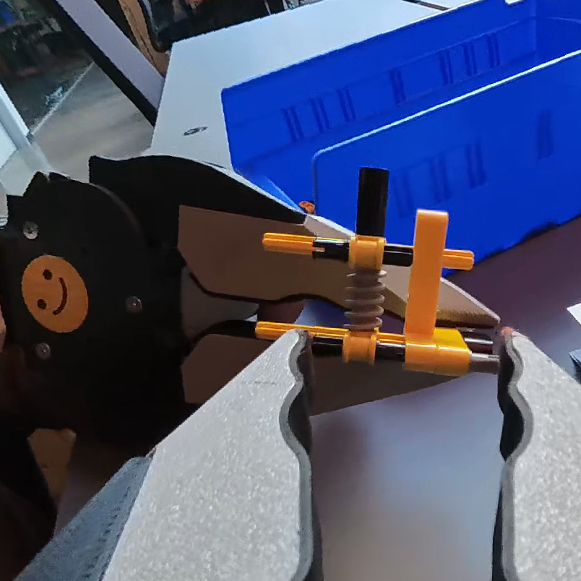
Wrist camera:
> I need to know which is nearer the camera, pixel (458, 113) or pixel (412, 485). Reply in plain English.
Comparing pixel (458, 113) with pixel (412, 485), the nearer to the camera is pixel (412, 485).
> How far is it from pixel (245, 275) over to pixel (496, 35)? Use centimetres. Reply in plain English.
The estimated distance from pixel (496, 35) to pixel (245, 275) is 42.5 centimetres.
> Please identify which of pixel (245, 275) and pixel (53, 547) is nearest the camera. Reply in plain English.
Measured from the camera, the closer of pixel (245, 275) and pixel (53, 547) is pixel (53, 547).
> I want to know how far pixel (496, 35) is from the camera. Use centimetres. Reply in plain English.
The camera is separated from pixel (496, 35) by 50.7 centimetres.
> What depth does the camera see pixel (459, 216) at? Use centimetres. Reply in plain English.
The estimated depth of pixel (459, 216) from the camera is 33.6 centimetres.
